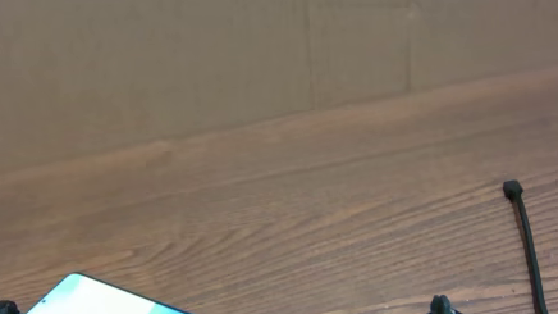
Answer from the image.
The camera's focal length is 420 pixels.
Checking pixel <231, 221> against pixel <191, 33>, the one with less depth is pixel <231, 221>.
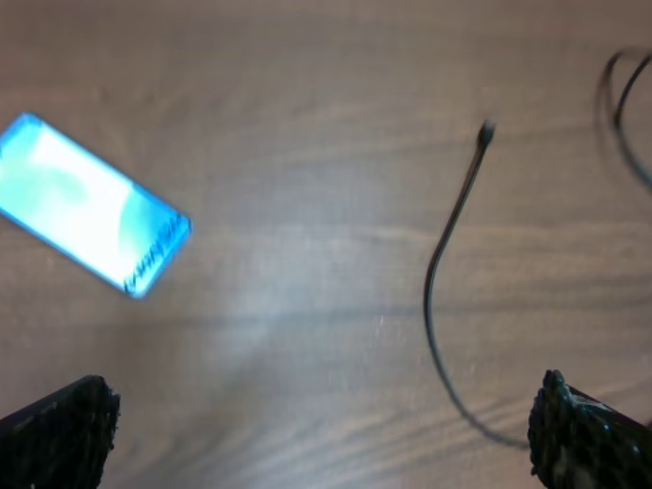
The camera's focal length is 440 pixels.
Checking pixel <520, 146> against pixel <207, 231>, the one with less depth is pixel <207, 231>.
